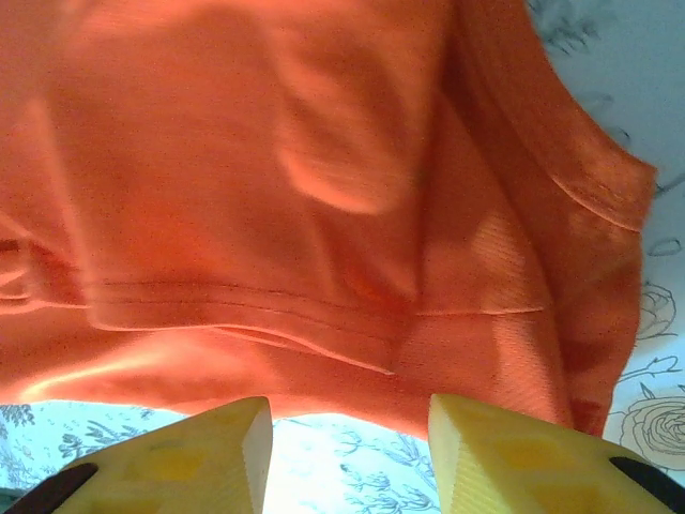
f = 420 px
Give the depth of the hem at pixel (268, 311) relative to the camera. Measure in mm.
133 millimeters.

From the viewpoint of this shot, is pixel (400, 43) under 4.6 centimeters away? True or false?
False.

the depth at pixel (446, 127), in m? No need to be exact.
0.10 meters.

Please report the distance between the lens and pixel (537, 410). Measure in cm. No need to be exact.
11 centimeters.

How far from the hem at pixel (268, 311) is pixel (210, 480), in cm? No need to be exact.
7 centimeters.

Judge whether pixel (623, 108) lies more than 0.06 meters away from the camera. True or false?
True.

